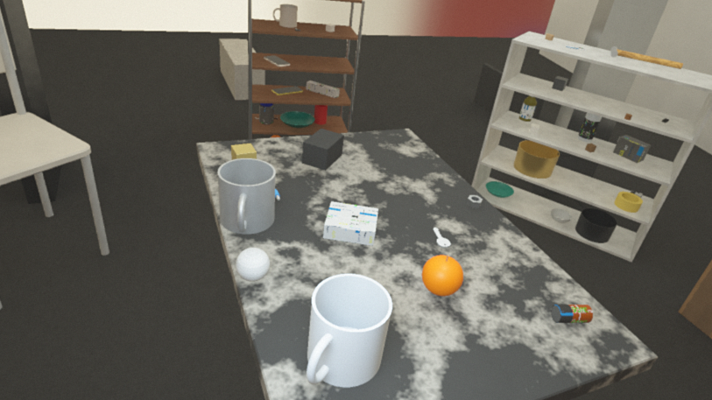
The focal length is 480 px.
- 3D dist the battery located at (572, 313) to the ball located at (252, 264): 18 inches
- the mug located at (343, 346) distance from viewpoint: 21 inches
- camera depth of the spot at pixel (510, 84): 89 inches
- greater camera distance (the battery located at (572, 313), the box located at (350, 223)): The box
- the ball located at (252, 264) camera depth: 26 inches
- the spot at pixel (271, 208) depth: 31 inches
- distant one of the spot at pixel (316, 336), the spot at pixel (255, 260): The spot at pixel (255, 260)
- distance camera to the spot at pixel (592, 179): 95 inches
